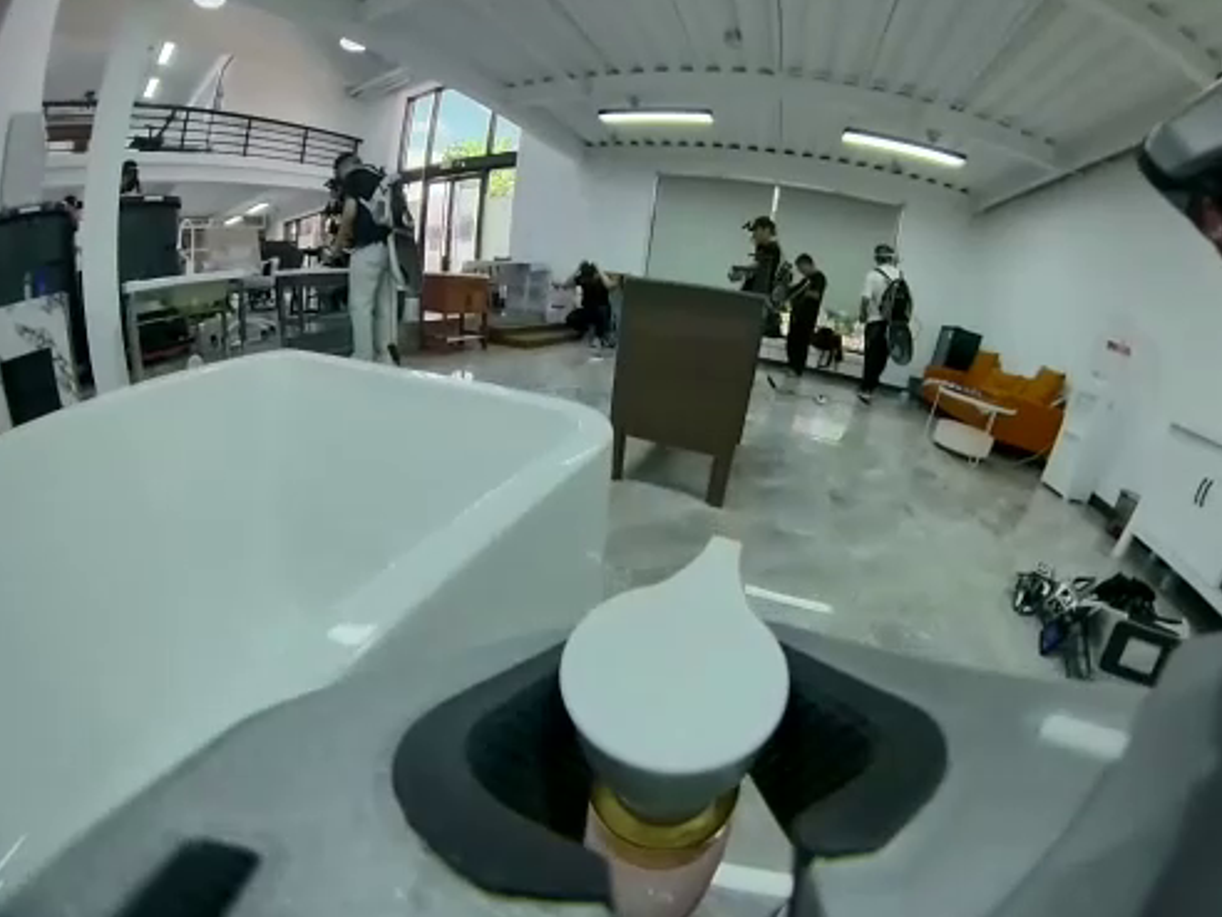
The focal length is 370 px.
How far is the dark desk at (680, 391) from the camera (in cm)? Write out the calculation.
Physical size ≈ 46.2 cm
Edge pixels: (615, 383), (748, 400)
Size in the image = √((748 - 615)² + (400 - 383)²) = 134 px
Depth = focal length × physical size / size in the image = 370 × 46.2 / 134 = 127.6 cm
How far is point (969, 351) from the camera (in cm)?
380.2
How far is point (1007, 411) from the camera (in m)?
2.081
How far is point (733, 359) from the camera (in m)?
1.163
